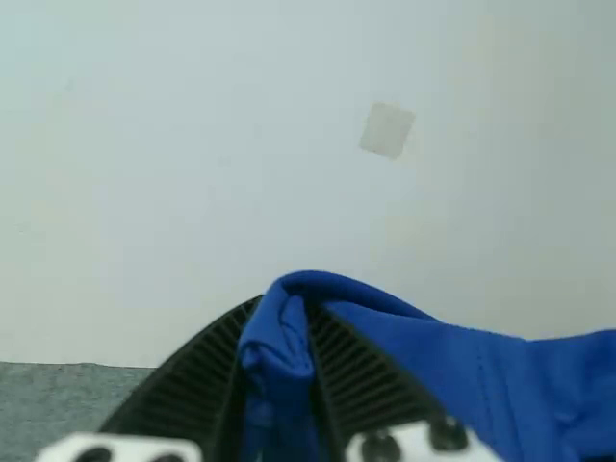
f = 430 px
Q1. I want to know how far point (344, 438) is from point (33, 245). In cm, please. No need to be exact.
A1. The distance of point (344, 438) from point (33, 245) is about 52 centimeters.

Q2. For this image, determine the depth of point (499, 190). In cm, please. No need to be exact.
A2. Seen from the camera, point (499, 190) lies at a depth of 59 centimeters.

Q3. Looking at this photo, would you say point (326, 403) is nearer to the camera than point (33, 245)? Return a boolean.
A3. true

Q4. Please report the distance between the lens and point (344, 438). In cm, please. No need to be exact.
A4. The distance between the lens and point (344, 438) is 8 centimeters.

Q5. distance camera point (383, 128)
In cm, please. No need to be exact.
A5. Relative to the camera, point (383, 128) sits at a depth of 53 centimeters.

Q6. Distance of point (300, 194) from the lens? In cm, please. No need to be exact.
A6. The distance between the lens and point (300, 194) is 54 centimeters.

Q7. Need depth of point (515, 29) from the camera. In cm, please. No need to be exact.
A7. Point (515, 29) appears at a camera distance of 52 centimeters.

